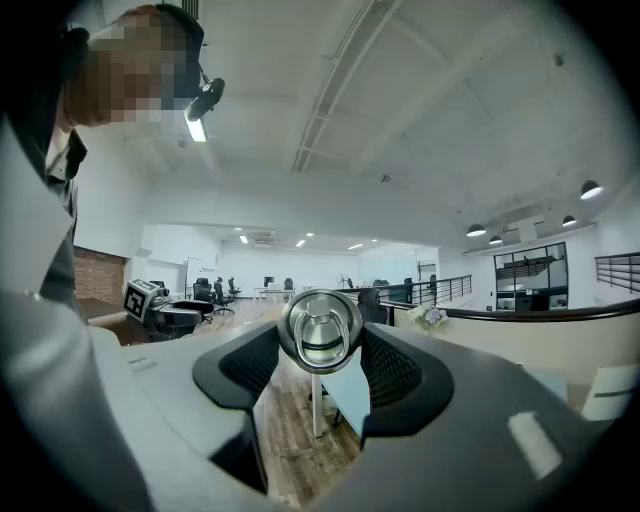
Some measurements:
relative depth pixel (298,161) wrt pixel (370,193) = -80 cm.
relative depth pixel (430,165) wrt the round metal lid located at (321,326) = 238 cm.
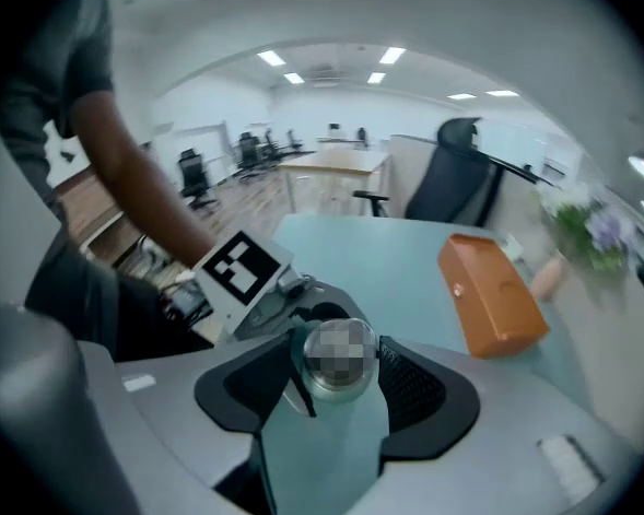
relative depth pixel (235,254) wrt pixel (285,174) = -121 cm.
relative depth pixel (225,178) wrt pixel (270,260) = 343 cm.
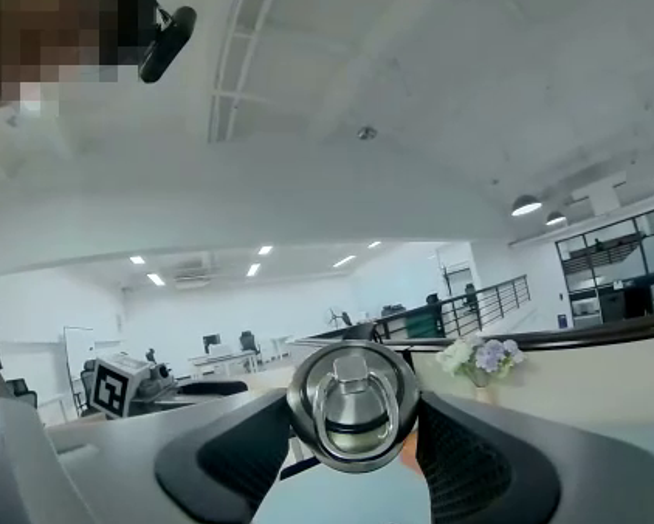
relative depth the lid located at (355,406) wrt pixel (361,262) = -568 cm.
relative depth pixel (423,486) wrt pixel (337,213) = -254 cm.
